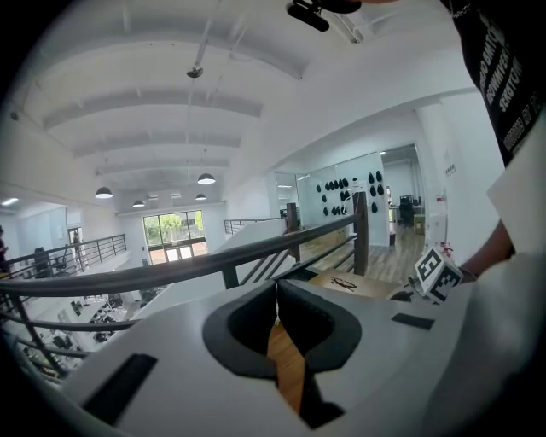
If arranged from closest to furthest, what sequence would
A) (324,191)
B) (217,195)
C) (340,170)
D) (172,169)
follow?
(340,170), (324,191), (172,169), (217,195)

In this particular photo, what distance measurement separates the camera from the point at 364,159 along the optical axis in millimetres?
2770

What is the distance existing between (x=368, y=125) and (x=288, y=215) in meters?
2.137

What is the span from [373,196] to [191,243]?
7270 millimetres

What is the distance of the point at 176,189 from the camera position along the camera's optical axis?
4.678 metres

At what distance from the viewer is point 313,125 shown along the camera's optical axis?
1.787 meters

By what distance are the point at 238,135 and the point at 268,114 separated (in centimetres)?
151.9

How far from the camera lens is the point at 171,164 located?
3836 millimetres

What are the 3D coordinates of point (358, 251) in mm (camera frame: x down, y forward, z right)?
(410, 1366, 1018)

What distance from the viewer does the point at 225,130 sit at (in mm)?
3282

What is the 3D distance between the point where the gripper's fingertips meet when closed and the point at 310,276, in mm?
2348

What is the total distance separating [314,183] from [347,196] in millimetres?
1248

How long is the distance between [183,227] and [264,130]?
216.38 inches

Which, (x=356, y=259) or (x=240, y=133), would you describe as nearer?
(x=356, y=259)

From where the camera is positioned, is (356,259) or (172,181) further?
(172,181)

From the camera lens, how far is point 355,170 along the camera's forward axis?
119.34 inches

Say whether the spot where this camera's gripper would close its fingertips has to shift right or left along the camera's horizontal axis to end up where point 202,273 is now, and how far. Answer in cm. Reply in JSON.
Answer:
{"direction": "left", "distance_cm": 29.7}

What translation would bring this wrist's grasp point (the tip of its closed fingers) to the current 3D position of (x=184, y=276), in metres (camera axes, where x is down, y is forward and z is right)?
(0.177, 0.303, -0.354)

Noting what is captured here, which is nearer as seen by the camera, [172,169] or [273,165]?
[273,165]

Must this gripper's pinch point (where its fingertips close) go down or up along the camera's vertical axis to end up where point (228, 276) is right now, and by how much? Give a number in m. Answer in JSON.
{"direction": "down", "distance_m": 0.209}

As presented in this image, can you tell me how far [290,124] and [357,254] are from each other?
2.475 meters

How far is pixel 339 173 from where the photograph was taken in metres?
3.437

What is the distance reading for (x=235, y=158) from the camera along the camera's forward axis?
4380 mm

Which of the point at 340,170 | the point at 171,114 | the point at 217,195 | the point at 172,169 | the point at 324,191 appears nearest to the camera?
the point at 171,114

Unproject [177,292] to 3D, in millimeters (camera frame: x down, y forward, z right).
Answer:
(1110, 1479, -1439)

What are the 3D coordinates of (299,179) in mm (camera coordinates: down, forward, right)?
(-1324, 4353, 893)

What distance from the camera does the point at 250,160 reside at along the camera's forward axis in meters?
3.573
